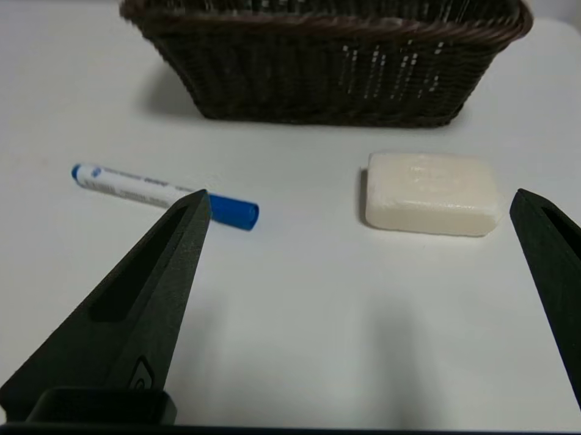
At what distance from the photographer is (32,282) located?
9.83 inches

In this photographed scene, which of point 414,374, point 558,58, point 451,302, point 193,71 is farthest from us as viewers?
point 558,58

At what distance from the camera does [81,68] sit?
1.491 ft

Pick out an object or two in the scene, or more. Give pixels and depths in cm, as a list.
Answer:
- blue pen (163, 190): 28.5 cm
- cream block (429, 192): 25.1 cm

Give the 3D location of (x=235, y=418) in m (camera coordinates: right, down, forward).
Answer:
(-0.025, 0.094, 0.187)

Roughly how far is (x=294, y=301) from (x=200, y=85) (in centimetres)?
19.5

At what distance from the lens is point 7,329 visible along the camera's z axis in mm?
228

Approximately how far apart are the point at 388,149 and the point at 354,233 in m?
0.10

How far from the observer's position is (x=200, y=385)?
199mm

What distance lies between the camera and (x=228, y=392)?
0.20m

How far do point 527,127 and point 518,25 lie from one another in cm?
12.7

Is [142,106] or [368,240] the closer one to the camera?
[368,240]

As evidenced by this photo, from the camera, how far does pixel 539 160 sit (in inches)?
12.43

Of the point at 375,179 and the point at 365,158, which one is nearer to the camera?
the point at 375,179

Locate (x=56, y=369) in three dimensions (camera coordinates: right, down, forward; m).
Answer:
(-0.040, 0.026, 0.071)

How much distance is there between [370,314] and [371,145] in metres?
0.16

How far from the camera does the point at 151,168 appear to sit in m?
0.32

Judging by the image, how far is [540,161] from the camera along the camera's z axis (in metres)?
0.31
